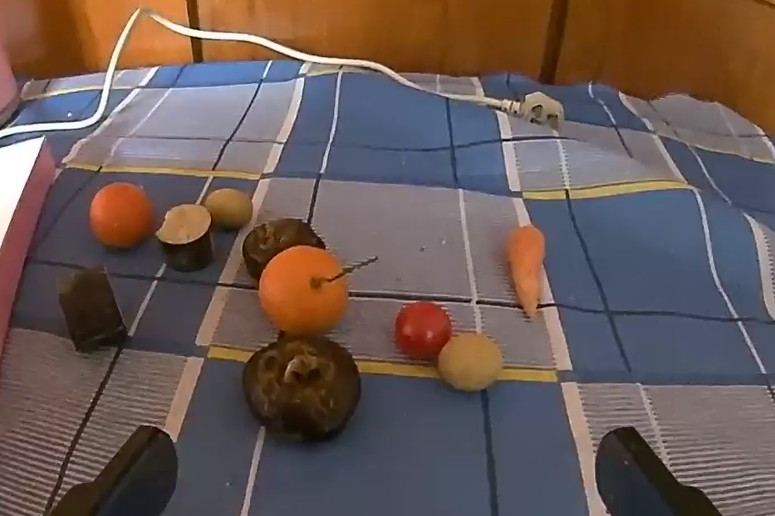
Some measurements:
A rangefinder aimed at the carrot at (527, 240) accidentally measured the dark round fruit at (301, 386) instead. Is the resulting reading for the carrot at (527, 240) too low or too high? too low
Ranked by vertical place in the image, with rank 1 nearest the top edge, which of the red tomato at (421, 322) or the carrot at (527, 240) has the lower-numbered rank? the carrot
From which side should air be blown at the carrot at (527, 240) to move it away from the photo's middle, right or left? left
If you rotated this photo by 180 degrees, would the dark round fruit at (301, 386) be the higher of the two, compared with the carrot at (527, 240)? yes
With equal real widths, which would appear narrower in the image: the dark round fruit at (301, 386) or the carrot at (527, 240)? the carrot
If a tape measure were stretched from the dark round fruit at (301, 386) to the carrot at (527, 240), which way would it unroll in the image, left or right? right
